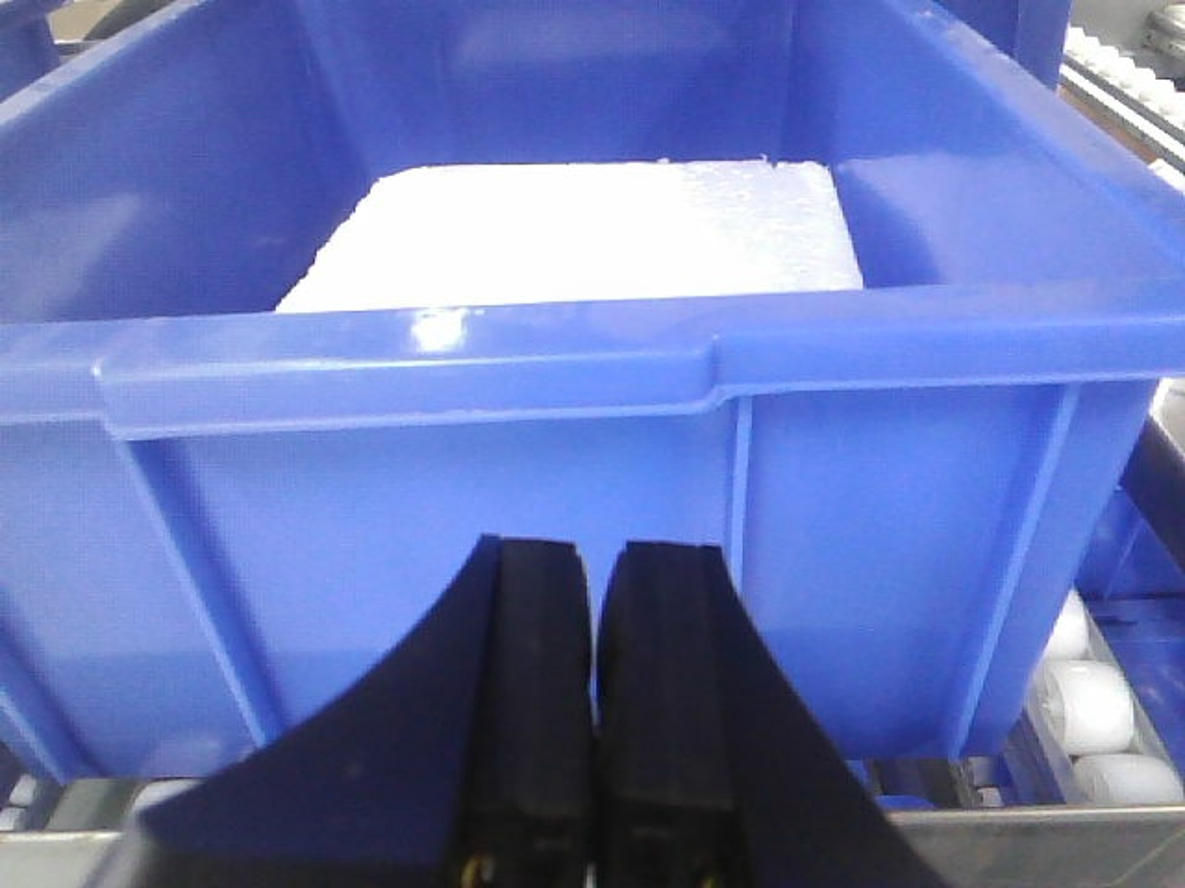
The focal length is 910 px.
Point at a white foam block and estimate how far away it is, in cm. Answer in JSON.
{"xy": [576, 230], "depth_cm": 43.5}
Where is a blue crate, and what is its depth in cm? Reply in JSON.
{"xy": [558, 409], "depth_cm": 17.7}
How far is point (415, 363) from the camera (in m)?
0.172
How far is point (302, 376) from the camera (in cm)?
17.4
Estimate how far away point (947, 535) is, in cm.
22.8
